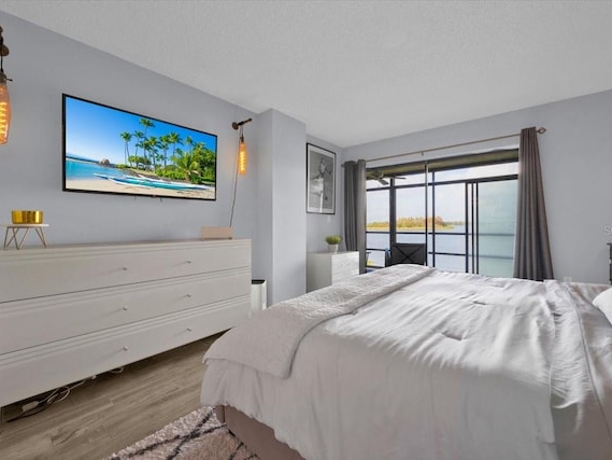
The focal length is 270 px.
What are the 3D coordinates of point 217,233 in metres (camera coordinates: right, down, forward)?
(-0.89, 0.03, 2.79)

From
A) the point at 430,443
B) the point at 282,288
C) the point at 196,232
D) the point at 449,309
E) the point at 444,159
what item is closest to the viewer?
the point at 430,443

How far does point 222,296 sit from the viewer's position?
2.63m

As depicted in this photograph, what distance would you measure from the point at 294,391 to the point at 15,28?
3.06 meters

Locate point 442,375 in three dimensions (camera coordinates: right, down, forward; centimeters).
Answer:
(44, 46, 84)

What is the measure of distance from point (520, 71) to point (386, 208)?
2.79 metres

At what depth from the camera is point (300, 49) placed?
228 cm

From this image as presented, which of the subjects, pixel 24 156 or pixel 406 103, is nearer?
pixel 24 156

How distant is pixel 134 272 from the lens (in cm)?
209

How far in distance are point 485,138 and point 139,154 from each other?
424 centimetres

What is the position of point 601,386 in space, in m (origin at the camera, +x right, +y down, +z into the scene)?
(0.82, 0.43, 0.72)

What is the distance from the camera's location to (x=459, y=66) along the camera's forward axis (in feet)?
8.13

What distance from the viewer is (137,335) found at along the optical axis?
2.10 meters

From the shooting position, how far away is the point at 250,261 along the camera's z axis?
2.89 metres

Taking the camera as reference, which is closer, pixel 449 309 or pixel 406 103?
pixel 449 309

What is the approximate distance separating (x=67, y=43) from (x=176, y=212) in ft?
5.09

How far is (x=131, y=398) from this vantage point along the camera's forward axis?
1.88 meters

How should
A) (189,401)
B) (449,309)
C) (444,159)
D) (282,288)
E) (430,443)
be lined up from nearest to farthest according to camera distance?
(430,443) < (449,309) < (189,401) < (282,288) < (444,159)

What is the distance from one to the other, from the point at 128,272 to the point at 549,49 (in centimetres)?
384

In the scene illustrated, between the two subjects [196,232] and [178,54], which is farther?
[196,232]

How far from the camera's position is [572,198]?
3.13 metres

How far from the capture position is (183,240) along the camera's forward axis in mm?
2657

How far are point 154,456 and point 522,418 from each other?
164cm
